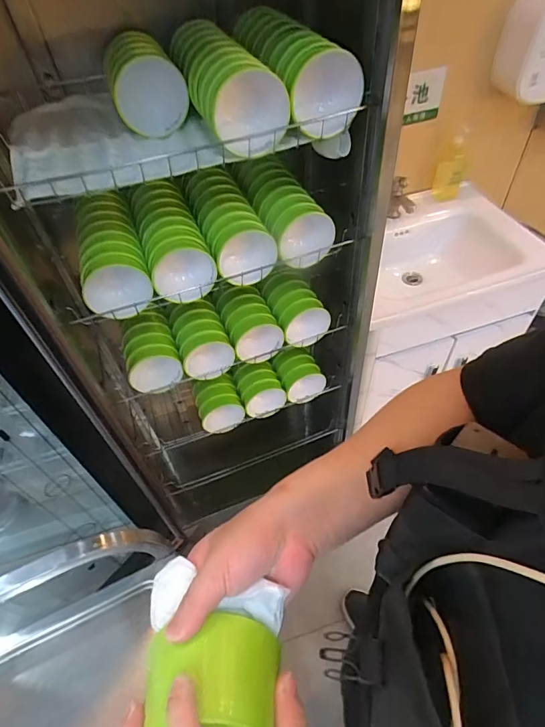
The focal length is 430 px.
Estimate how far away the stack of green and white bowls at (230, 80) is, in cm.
64.3
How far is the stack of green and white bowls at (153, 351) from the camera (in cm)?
91.2
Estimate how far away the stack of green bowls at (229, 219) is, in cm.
81.9
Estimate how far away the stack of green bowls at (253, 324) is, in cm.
95.2
